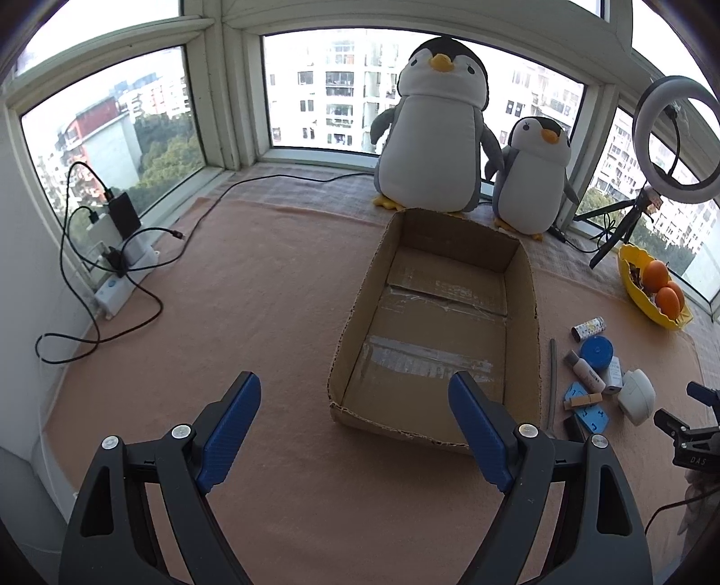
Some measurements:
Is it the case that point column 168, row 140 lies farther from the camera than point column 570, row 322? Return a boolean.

True

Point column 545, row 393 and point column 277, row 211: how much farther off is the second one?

Just about 18.6 cm.

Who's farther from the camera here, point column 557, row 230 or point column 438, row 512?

Point column 557, row 230 is further away.

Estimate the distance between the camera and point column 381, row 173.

Depth: 41.3 cm.

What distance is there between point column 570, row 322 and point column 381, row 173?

Roughly 36.7 cm.

